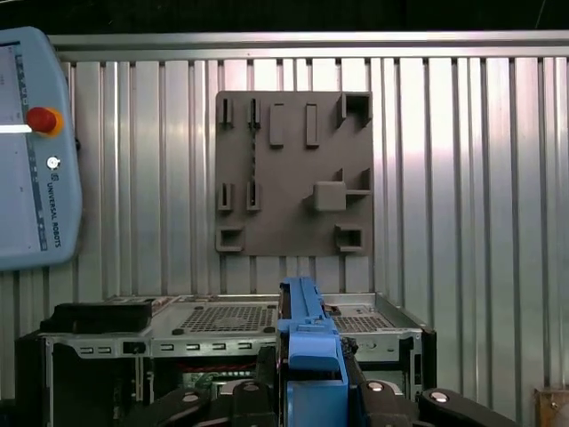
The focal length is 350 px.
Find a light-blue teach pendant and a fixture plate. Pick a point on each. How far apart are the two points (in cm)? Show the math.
Light-blue teach pendant: at (35, 146), depth ≈ 42.7 cm
Fixture plate: at (294, 173), depth ≈ 46.1 cm
Gap across the image ≈ 32.0 cm
Depth gap = 46.1 - 42.7 = 3.4 cm
Total distance = √(gap across the image² + depth gap²) = √(32.0² + 3.4²) = 32.2 cm
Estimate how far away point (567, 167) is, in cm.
47.4
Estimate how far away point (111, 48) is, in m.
0.47
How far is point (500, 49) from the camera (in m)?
0.47
